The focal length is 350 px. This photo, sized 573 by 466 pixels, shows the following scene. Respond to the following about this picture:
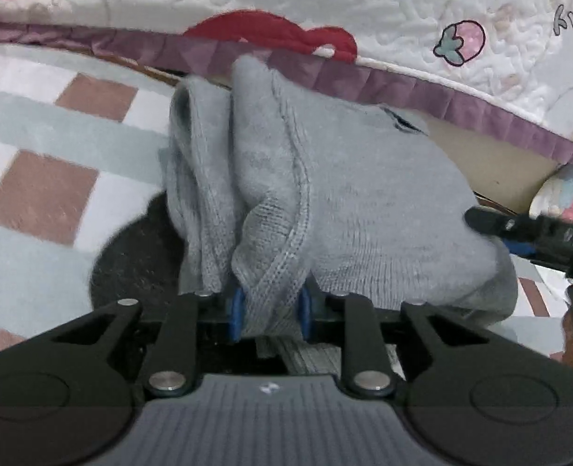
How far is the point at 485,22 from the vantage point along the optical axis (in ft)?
1.079

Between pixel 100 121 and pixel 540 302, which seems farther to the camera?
pixel 540 302

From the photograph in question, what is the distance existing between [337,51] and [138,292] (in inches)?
12.83

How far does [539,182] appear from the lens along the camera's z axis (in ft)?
1.831

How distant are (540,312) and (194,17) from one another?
611 mm

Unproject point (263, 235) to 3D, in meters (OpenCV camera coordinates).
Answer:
(-0.009, 0.001, 0.140)

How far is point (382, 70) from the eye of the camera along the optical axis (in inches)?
14.70

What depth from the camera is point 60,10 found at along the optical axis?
260mm

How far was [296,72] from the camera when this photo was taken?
36.9cm

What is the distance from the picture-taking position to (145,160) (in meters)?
0.253

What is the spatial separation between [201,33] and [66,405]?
37.0 centimetres

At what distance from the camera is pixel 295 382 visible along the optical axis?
2.51 inches

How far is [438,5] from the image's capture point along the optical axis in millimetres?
313

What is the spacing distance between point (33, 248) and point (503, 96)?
0.554 metres

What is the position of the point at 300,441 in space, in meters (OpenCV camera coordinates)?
(0.003, 0.034, 0.049)

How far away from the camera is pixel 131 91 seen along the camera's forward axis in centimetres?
29.8

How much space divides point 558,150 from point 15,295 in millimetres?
704

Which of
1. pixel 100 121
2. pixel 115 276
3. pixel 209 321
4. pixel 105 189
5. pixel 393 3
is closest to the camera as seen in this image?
pixel 209 321

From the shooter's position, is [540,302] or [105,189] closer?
[105,189]

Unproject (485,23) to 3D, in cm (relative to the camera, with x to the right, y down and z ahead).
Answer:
(26.2, -25.7, 33.0)

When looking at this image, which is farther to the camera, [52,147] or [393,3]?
[393,3]

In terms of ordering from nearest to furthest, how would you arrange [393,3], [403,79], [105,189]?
[105,189] → [393,3] → [403,79]

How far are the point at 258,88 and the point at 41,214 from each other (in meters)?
0.156
